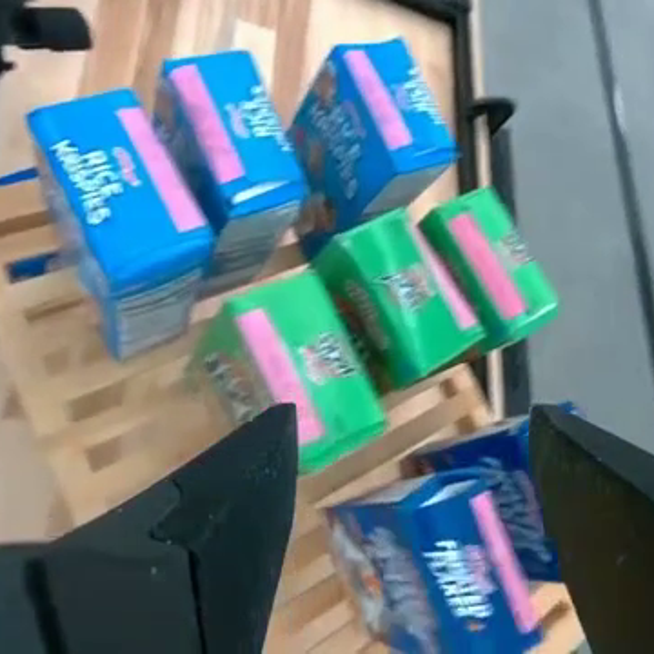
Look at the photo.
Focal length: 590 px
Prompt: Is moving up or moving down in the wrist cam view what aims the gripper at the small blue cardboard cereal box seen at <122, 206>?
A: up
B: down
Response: A: up

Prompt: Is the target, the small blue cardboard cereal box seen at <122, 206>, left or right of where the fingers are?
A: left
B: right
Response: A: left

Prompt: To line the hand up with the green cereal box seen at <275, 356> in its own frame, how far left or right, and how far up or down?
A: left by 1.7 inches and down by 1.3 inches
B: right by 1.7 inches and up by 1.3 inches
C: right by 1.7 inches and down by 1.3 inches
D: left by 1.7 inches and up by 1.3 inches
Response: A: left by 1.7 inches and down by 1.3 inches

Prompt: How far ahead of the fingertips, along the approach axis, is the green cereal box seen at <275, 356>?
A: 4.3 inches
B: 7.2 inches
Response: A: 4.3 inches

